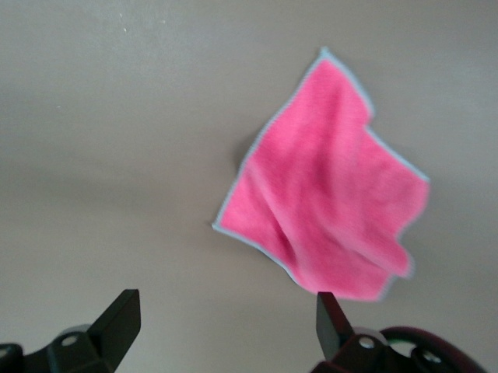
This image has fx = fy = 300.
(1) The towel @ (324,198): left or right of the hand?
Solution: The answer is right.
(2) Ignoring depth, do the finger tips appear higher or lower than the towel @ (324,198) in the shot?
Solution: In the shot, the finger tips appear lower than the towel @ (324,198).
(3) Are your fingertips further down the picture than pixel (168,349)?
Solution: No.
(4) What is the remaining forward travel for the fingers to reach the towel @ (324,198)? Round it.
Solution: About 18 cm.
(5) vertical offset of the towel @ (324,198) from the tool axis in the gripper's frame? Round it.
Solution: Shift 3 cm up.
